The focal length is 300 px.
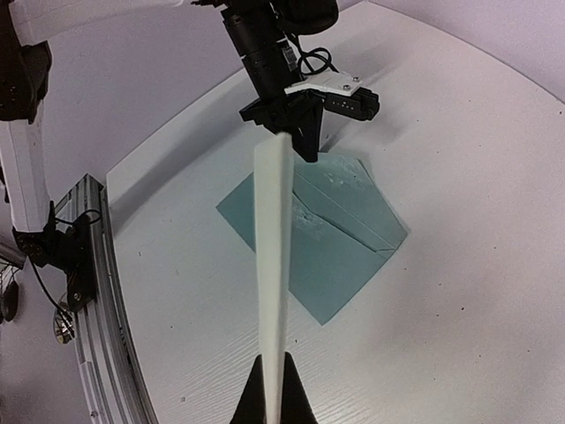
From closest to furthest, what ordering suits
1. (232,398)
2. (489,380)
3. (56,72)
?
(489,380) → (232,398) → (56,72)

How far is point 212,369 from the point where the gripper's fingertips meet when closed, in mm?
264

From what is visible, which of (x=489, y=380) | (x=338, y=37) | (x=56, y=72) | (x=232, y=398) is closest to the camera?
(x=489, y=380)

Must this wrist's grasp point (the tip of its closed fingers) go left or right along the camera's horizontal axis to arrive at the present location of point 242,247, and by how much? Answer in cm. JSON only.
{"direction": "left", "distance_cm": 4.2}

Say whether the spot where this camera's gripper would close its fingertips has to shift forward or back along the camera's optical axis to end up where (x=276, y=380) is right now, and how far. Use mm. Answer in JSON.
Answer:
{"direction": "back", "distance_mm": 18}

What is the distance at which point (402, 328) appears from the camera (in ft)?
0.863

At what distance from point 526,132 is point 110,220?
0.684 meters

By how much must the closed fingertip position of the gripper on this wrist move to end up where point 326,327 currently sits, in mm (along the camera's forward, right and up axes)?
(199, 51, -65)

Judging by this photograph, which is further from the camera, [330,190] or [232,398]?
[330,190]

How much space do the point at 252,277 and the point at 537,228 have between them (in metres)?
0.332

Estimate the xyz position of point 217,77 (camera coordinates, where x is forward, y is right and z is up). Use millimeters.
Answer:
(570, -120, 276)

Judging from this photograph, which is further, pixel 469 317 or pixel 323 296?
pixel 323 296

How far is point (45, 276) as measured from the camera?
20.18 inches

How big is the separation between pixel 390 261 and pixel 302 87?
0.665 ft

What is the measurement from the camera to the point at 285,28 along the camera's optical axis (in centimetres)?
28.7

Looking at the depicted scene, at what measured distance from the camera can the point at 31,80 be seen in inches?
8.47

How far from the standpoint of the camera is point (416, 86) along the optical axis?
393mm

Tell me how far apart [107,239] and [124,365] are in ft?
0.765

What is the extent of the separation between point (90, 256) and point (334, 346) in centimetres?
42.8

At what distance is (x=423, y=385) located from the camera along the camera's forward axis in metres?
0.228

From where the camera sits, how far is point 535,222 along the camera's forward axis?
9.76 inches

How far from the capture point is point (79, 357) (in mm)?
375

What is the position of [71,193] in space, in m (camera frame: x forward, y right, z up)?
(0.584, -0.466, 0.045)

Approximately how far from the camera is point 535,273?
0.227 m

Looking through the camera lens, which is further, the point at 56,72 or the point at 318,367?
the point at 56,72

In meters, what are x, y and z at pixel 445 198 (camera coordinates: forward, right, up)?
(0.304, 0.189, 0.016)

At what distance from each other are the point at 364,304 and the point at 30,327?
65.6cm
